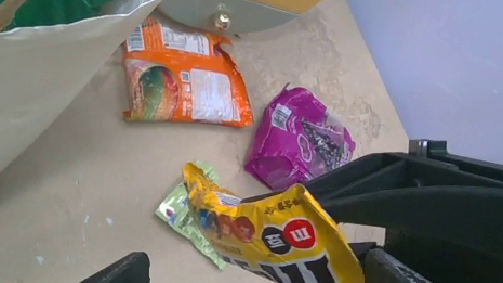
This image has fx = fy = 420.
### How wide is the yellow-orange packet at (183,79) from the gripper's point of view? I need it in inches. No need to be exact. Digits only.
4

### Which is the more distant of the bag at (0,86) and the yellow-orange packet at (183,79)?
yellow-orange packet

